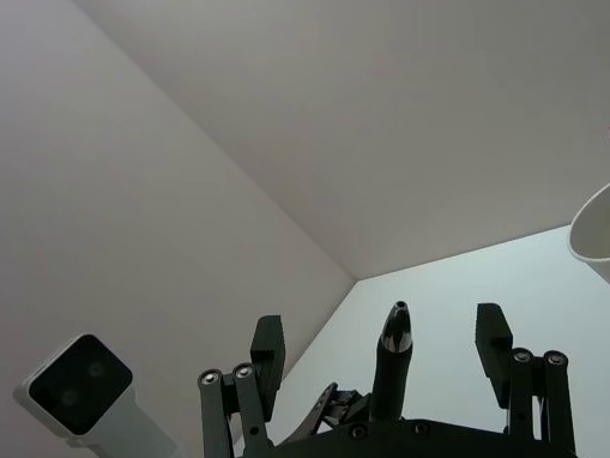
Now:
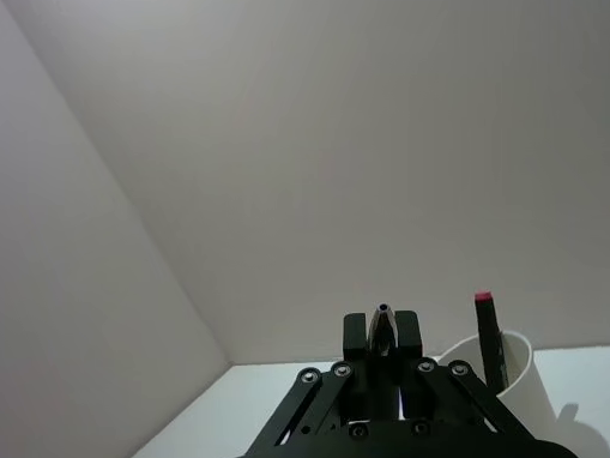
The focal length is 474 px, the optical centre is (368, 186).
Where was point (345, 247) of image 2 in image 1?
[441, 131]
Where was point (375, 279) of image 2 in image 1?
[481, 158]
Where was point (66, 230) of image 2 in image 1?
[171, 185]
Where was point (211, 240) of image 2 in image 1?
[304, 163]
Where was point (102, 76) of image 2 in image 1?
[155, 25]
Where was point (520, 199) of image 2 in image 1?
out of view
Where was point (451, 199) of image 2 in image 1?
[553, 37]
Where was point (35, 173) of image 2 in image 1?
[127, 138]
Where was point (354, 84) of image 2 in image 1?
out of view
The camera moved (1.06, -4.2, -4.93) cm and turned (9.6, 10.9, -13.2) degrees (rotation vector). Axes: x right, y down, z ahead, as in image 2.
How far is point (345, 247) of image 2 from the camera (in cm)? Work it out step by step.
In image 1: (441, 131)
Lens distortion: small
Corrected for the turn = (441, 131) rotated by (-9.6, -10.9, 13.2) degrees = (352, 218)
Disparity in y = 218 - 247 = -29 px
Pixels from centre = 218 - 186 = 32 px
Depth = (focal length · move down - pixels from centre · move ahead) / disparity = (474 · (-4.2) - 32 · (-4.93)) / (-29) = (-1990.8 - (-157.76)) / (-29) = -1833.04 / (-29) = 63.2 cm
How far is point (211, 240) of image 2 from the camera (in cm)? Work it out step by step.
In image 1: (304, 163)
Lens distortion: small
Corrected for the turn = (304, 163) rotated by (-9.6, -10.9, 13.2) degrees = (207, 217)
Disparity in y = 217 - 240 = -23 px
Pixels from centre = 217 - 186 = 31 px
Depth = (focal length · move down - pixels from centre · move ahead) / disparity = (474 · (-4.2) - 31 · (-4.93)) / (-23) = (-1990.8 - (-152.83)) / (-23) = -1837.97 / (-23) = 79.9 cm
